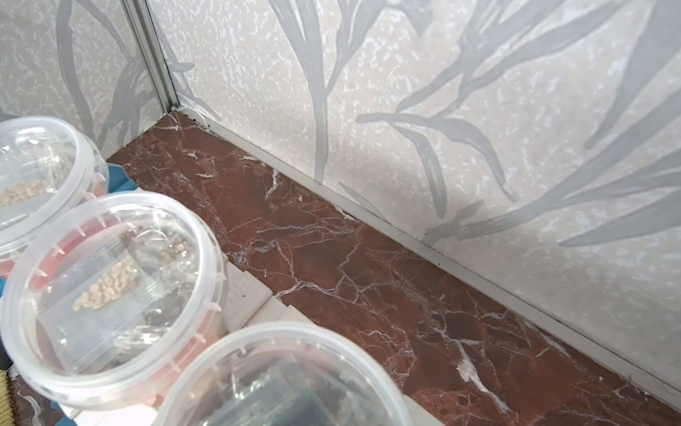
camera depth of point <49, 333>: 9.4 centimeters
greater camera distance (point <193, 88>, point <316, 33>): point <193, 88>
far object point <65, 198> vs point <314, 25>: point <314, 25>
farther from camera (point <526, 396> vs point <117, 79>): point <117, 79>
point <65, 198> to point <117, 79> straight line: 66.0 centimeters
